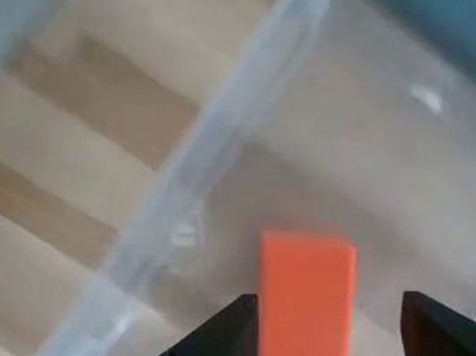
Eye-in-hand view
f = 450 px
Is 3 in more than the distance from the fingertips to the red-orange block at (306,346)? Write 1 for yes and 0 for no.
1
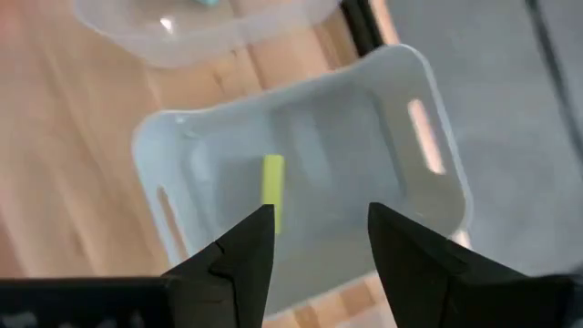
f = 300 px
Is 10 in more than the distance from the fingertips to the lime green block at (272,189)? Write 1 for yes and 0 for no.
1
